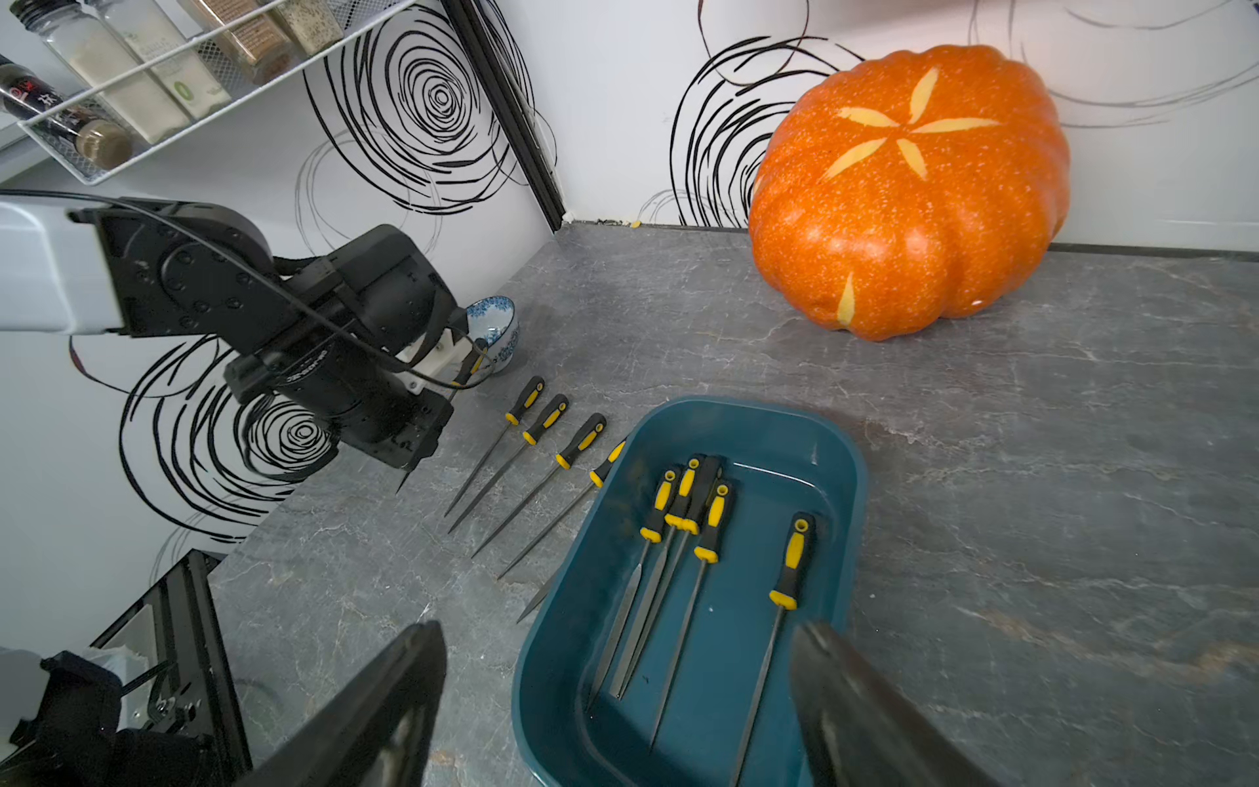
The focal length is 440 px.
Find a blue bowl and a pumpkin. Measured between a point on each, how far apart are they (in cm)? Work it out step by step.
Blue bowl: pixel (793, 463), depth ≈ 33.6 cm
Pumpkin: pixel (911, 192), depth ≈ 31.0 cm
Difference across the image ≈ 19.6 cm
Depth difference = 33.6 − 31.0 = 2.6 cm
Distance = √(difference across the image² + depth difference²) = √(19.6² + 2.6²) = 19.8 cm
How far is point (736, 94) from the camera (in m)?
0.522
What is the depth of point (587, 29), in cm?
58.8
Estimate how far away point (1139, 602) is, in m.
0.234
